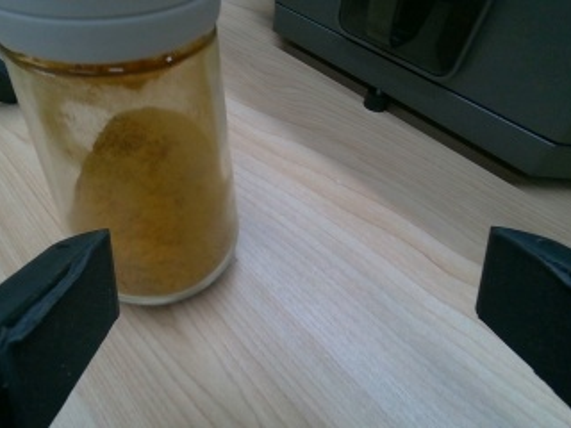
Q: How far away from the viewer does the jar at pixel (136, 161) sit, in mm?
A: around 93 mm
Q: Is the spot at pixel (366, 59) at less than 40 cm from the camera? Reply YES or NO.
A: YES
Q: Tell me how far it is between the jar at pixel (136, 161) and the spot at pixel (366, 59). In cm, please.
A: around 16 cm
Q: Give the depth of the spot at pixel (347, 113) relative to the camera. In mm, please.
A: around 220 mm
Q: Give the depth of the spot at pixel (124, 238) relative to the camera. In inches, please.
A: around 4 in
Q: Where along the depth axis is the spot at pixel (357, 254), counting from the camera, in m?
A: around 0.15 m
